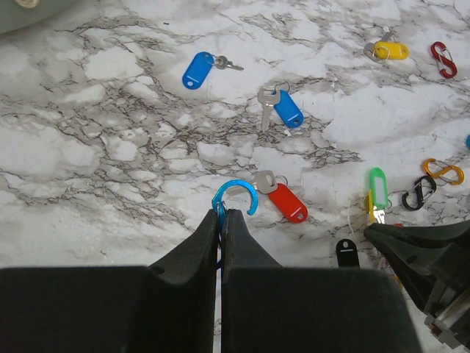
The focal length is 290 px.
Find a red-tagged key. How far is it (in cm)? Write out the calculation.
Pixel: (283, 198)
Edges: (275, 190), (304, 220)
Size in pixels = sqrt((304 - 275)^2 + (220 - 190)^2) = 42 px
Physical size: about 4.1 cm
Depth = focal length * physical size / size in pixels = 290 * 4.1 / 42 = 28.3 cm
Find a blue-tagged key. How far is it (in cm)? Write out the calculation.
Pixel: (286, 108)
Edges: (279, 115), (295, 104)
Size in pixels = sqrt((295 - 279)^2 + (115 - 104)^2) = 19 px
Physical size: about 2.2 cm
Depth = focal length * physical size / size in pixels = 290 * 2.2 / 19 = 33.6 cm
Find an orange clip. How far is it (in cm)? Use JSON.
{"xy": [446, 168], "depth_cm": 33.2}
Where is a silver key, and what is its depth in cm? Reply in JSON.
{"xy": [268, 95], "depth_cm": 32.2}
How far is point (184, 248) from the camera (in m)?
0.09
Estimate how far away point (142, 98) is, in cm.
30.3
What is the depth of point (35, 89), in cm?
28.9
